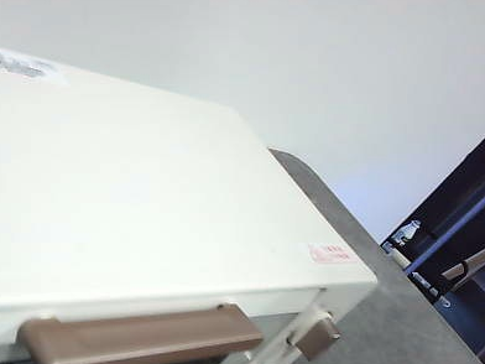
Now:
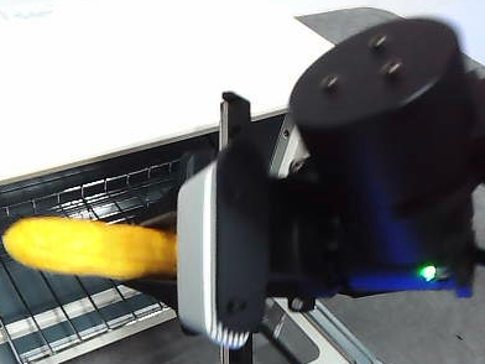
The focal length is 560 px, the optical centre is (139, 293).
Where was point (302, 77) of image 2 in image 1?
out of view
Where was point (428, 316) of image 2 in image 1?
out of view
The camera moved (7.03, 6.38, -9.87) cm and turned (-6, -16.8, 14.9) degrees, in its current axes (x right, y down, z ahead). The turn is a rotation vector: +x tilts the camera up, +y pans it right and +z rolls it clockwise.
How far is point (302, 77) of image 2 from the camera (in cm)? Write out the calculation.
In image 1: out of view, so can't triangulate
Estimated depth ≈ 21.3 cm
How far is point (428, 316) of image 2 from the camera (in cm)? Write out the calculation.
In image 1: out of view, so can't triangulate
Estimated depth ≈ 54.7 cm
